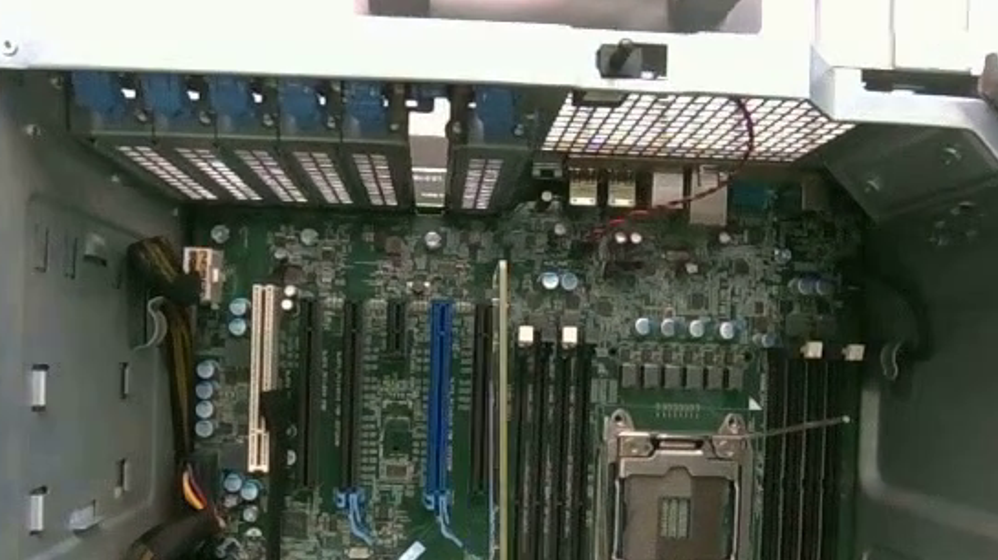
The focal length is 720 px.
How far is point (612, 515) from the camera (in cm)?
34.6
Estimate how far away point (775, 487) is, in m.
0.352
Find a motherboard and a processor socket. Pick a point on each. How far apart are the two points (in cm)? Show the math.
Motherboard: pixel (563, 399), depth ≈ 34.6 cm
Processor socket: pixel (672, 535), depth ≈ 35.0 cm
Gap in the image plane ≈ 8.5 cm
Depth gap = 35.0 − 34.6 = 0.4 cm
Straight-line distance = √(gap in the image plane² + depth gap²) = √(8.5² + 0.4²) = 8.5 cm
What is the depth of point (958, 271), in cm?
29.4
